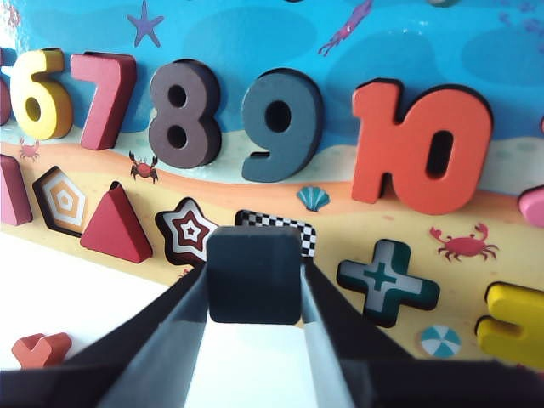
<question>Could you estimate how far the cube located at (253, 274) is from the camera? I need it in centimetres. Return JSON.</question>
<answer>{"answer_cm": 11.3}</answer>
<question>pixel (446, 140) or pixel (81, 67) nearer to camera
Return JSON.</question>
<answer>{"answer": "pixel (446, 140)"}</answer>
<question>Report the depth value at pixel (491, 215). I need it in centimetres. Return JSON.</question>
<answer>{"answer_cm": 12.4}</answer>
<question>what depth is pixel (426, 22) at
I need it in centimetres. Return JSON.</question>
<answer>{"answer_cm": 11.6}</answer>
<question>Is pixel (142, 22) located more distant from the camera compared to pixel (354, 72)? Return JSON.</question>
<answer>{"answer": true}</answer>
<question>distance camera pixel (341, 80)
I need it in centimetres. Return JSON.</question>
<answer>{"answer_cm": 12.9}</answer>
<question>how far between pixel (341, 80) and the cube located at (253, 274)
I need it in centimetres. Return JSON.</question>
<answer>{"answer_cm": 7.0}</answer>
